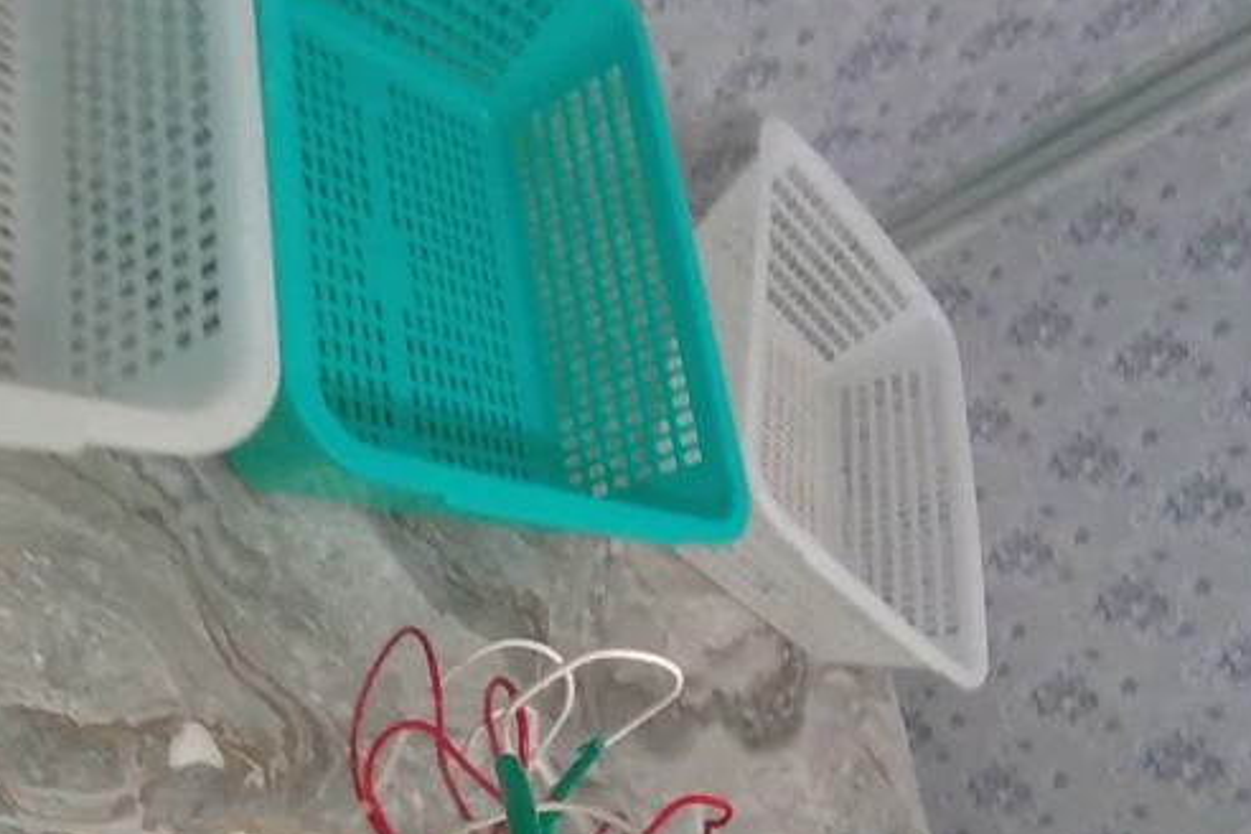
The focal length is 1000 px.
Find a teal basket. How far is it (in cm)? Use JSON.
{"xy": [499, 347], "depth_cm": 55.9}
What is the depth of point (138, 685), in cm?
36.3
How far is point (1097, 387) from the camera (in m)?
0.76
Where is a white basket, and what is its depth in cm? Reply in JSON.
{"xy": [868, 339], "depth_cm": 81.6}
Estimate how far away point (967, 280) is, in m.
0.85
